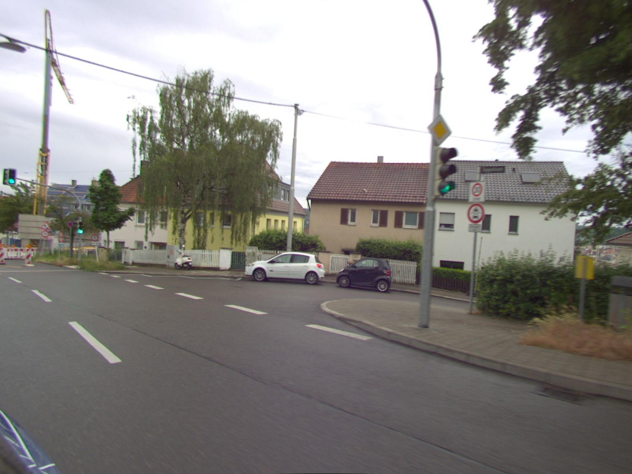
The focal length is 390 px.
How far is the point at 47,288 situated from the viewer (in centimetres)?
1170

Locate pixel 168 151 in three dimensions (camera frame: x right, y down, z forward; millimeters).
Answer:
(-9526, -5397, 25738)

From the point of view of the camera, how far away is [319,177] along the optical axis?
94.4ft

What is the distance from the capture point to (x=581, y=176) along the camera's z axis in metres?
12.0

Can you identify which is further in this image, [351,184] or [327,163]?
[327,163]

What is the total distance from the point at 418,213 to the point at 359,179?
16.8 feet

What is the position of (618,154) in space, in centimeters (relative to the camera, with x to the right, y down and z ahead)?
(867, -230, 1102)

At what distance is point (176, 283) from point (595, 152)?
47.5 ft

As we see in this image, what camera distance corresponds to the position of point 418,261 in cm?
2168

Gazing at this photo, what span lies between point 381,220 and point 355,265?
7.36 meters

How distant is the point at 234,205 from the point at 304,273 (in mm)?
11489

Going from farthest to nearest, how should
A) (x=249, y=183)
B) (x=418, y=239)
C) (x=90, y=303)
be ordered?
(x=249, y=183) > (x=418, y=239) > (x=90, y=303)

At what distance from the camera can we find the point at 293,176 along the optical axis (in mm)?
22226

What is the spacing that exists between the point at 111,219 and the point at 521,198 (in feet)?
77.6

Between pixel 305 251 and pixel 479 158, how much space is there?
51.4 ft

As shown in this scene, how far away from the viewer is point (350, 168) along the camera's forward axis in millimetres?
29553

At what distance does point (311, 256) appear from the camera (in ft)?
63.8

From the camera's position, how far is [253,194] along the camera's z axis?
2554cm

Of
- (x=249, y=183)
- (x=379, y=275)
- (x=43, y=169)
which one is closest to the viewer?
(x=379, y=275)

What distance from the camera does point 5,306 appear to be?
327 inches

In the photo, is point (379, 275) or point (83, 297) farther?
point (379, 275)

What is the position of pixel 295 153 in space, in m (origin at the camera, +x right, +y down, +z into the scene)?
(-1.16, -4.52, 22.08)

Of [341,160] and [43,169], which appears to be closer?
[341,160]
